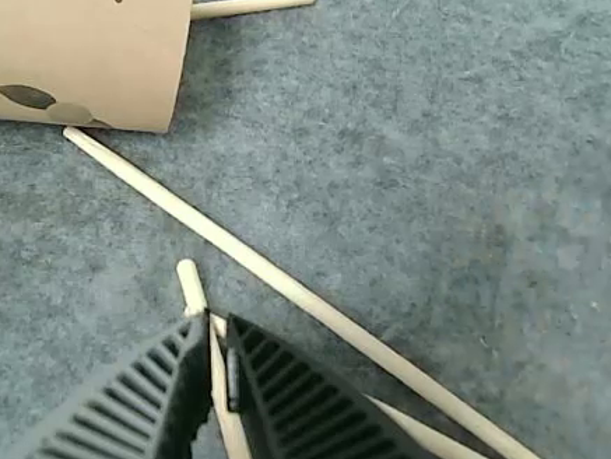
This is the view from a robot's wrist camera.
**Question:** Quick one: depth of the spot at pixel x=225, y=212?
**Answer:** Roughly 16.4 centimetres

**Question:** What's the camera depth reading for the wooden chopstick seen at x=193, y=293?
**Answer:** Roughly 15.3 centimetres

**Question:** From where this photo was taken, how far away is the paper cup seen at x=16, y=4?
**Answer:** Roughly 12.9 centimetres

